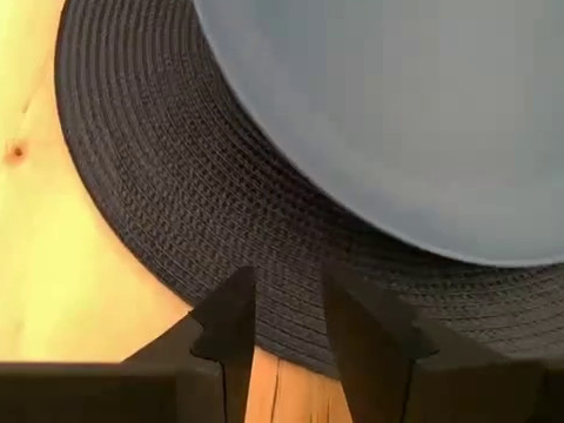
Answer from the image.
<question>Which has the lower depth value, pixel (x=78, y=192) or pixel (x=141, y=35)?</question>
<answer>pixel (x=78, y=192)</answer>
<question>What's the distance between pixel (x=59, y=226) and pixel (x=134, y=315)? Roughly is fine.</question>
<answer>Looks like 6 centimeters.</answer>
<question>Quick check: how far is pixel (x=141, y=35) from pixel (x=28, y=261)? Roughly is fine.</question>
<answer>That's roughly 14 centimeters.</answer>
<question>Distance of pixel (x=219, y=86) from camera < 10 centimeters? (yes/no)</question>
<answer>no</answer>
<question>is pixel (x=134, y=315) nearer to camera compared to pixel (x=344, y=380)
(yes/no)</question>
<answer>no</answer>
<question>Does pixel (x=59, y=226) fall at a range of less than 8 centimeters from the camera? (yes/no)</question>
<answer>no</answer>
